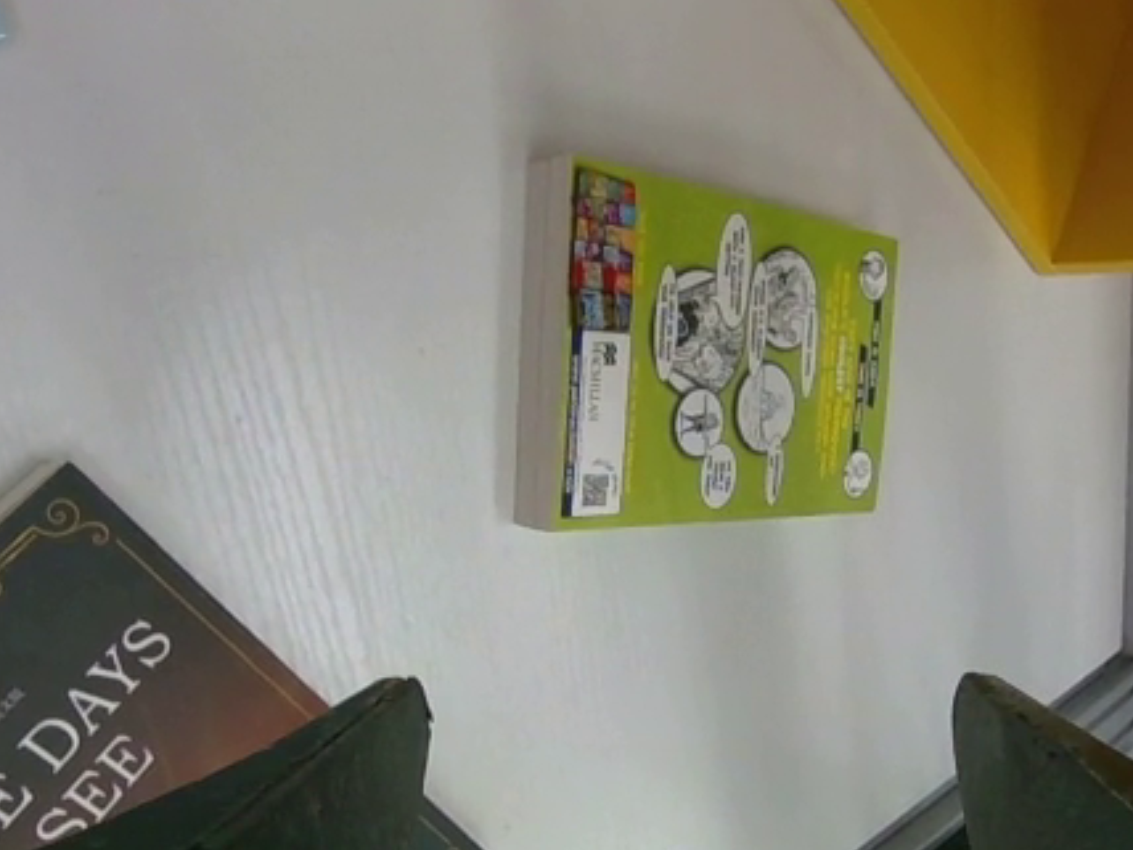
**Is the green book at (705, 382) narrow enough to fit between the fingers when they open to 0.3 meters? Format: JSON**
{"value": true}

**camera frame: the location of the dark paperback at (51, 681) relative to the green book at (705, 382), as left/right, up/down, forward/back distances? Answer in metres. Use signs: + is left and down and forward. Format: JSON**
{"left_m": 0.178, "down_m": 0.104, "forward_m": -0.138}

